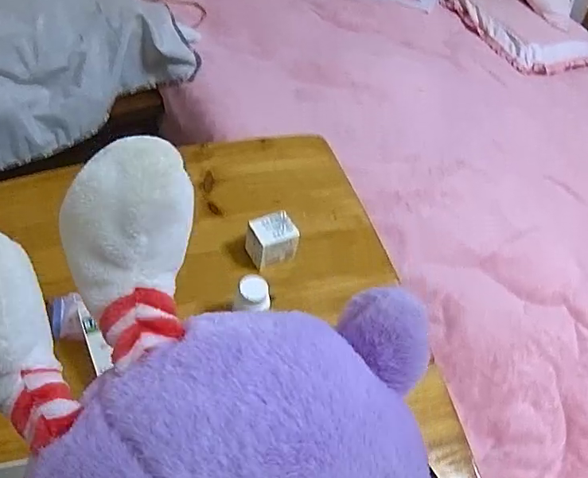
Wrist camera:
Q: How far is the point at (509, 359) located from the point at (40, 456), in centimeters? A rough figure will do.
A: They're about 65 cm apart.
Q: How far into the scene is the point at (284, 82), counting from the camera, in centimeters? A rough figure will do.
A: Somewhere near 88 cm.
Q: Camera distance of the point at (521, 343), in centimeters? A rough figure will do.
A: About 63 cm.
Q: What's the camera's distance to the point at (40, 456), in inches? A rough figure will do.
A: Roughly 3 in from the viewpoint.
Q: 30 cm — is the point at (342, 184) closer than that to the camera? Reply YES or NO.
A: NO
